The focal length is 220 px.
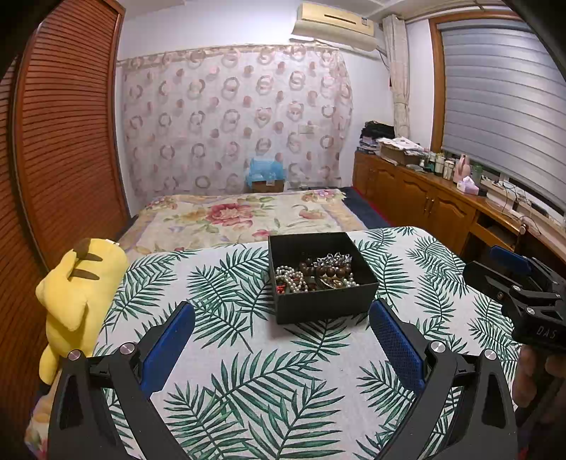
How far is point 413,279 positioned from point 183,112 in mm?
2128

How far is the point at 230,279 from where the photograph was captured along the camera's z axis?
329mm

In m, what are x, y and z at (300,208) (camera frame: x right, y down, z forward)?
(0.101, -0.195, 1.286)

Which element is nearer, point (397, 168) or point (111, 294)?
point (111, 294)

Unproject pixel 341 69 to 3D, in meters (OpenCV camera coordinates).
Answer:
(0.595, -1.743, 1.654)

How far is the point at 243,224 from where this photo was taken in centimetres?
109.1

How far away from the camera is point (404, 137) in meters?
1.71

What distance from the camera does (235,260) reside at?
1.214 feet

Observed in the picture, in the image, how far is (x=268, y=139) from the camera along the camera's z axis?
1952 millimetres

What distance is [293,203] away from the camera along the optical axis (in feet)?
4.38

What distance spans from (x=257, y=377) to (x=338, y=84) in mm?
2388

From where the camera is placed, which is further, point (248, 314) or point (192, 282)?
point (192, 282)

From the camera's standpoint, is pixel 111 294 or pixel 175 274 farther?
pixel 111 294

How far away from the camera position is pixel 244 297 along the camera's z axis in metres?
0.30

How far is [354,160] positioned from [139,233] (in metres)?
2.16

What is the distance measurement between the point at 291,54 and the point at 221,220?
5.821 ft

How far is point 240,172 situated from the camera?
204.4 cm

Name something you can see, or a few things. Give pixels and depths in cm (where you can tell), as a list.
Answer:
- leaf-print tablecloth (248, 371): 20.2 cm
- floral cover (240, 215): 118.2 cm
- black open box (322, 304): 24.7 cm
- yellow plush toy (75, 294)
- wooden wardrobe (64, 141)
- wooden sideboard (425, 197): 132.6 cm
